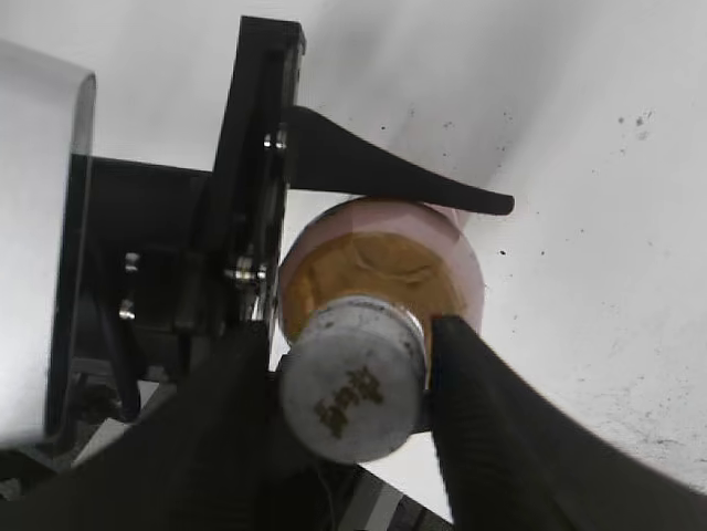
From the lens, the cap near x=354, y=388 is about 11 centimeters away.
